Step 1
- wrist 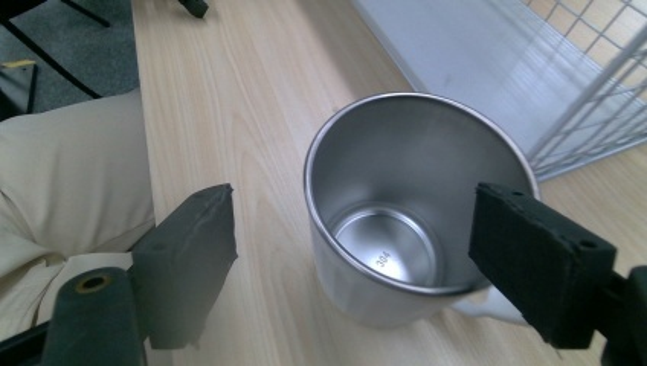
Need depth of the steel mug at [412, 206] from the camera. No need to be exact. about 0.20 m
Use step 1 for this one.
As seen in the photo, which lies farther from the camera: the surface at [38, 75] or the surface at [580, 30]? the surface at [38, 75]
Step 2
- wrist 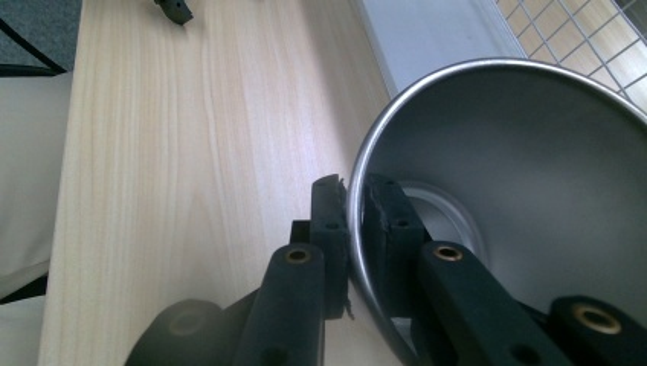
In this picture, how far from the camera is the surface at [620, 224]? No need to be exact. about 0.11 m
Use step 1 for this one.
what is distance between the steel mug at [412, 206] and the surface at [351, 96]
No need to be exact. about 0.12 m
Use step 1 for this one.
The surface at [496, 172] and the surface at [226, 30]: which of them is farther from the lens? the surface at [226, 30]
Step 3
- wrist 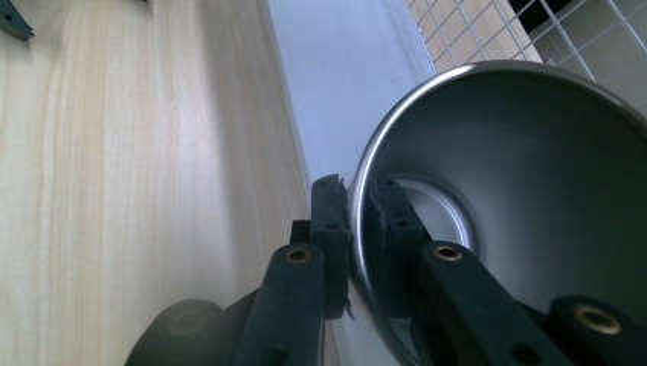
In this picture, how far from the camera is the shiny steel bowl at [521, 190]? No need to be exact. about 0.16 m
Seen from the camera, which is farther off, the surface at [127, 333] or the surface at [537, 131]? the surface at [127, 333]
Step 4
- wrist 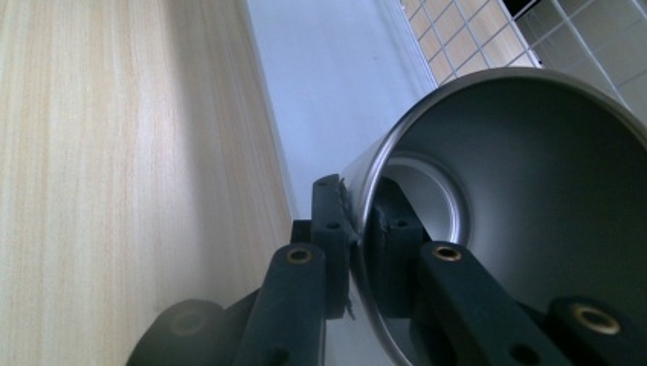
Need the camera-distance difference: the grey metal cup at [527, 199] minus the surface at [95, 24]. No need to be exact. about -0.04 m
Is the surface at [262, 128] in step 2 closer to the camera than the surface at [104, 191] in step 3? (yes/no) no
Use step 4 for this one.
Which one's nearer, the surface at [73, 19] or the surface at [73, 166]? the surface at [73, 166]
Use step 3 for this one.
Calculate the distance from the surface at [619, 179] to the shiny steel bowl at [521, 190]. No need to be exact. about 0.05 m
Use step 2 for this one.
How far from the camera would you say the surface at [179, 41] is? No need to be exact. about 0.24 m
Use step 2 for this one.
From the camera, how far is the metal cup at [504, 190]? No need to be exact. about 0.16 m
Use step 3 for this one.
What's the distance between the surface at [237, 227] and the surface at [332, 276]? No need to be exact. about 0.12 m
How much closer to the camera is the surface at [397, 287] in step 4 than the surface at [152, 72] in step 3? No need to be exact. 0.13 m
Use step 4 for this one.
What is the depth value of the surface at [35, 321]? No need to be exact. about 0.13 m
